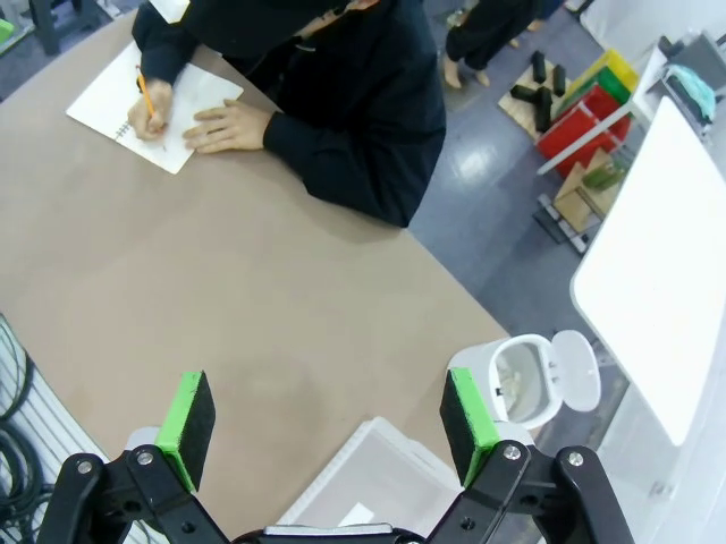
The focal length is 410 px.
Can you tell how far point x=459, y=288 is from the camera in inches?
Looks like 27.6 inches.
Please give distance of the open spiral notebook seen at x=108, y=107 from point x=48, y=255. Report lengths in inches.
Around 11.3 inches, point to point.
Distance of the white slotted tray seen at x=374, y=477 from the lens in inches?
23.0 inches from the camera.
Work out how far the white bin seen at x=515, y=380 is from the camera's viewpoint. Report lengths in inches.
That's 25.2 inches.
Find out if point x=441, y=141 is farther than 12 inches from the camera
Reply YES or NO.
YES
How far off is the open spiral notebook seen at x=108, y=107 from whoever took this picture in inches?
23.5 inches, roughly.
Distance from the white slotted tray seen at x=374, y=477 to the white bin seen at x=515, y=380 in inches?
Roughly 10.9 inches.
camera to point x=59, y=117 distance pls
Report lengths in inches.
It's roughly 22.4 inches from the lens.
